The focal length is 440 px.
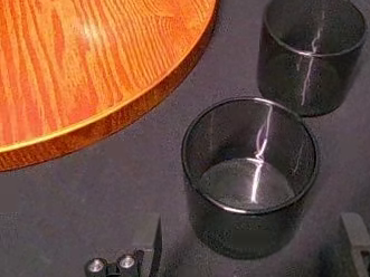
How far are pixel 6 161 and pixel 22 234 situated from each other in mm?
45

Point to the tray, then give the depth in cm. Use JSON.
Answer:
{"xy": [99, 99], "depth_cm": 30.3}

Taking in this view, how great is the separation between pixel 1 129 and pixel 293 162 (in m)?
0.183

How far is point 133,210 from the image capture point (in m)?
0.258

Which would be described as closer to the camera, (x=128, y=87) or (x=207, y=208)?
(x=207, y=208)

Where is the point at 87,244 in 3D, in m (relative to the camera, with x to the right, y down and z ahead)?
(-0.051, 0.056, 0.249)

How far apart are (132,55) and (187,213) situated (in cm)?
13.2

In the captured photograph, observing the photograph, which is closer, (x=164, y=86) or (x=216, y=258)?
(x=216, y=258)

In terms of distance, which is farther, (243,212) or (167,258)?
(167,258)

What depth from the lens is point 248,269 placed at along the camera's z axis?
9.21 inches

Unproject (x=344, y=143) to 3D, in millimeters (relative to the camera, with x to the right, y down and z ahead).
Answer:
(102, 3, 273)

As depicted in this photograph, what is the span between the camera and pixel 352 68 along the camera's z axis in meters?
0.263

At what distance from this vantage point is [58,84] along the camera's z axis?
31.3cm

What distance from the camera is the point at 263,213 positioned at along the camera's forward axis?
19.5cm

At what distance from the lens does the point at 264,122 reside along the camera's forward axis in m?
0.241

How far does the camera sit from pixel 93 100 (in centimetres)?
30.2

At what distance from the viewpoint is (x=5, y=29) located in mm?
349

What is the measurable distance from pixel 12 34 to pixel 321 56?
0.236m
